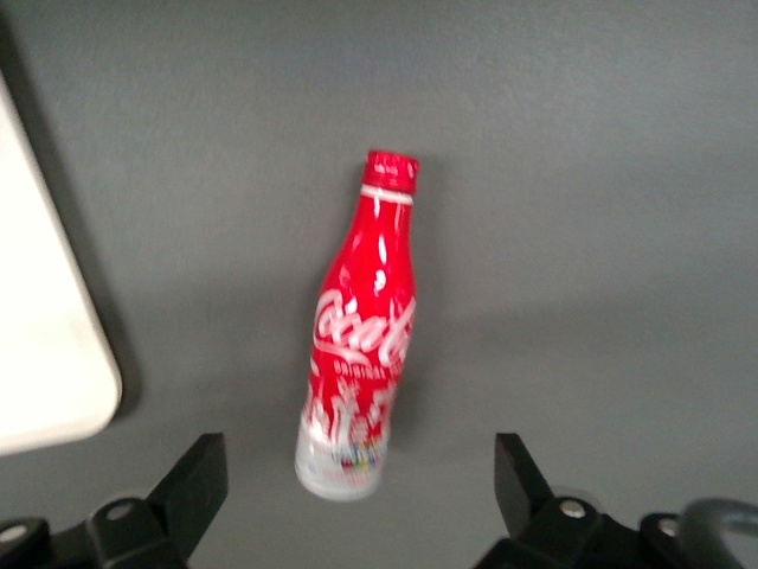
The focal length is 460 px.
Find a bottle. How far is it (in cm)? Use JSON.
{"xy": [367, 301], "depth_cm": 21.4}
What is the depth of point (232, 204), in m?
0.258
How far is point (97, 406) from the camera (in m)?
0.279
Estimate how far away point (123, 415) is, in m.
0.286
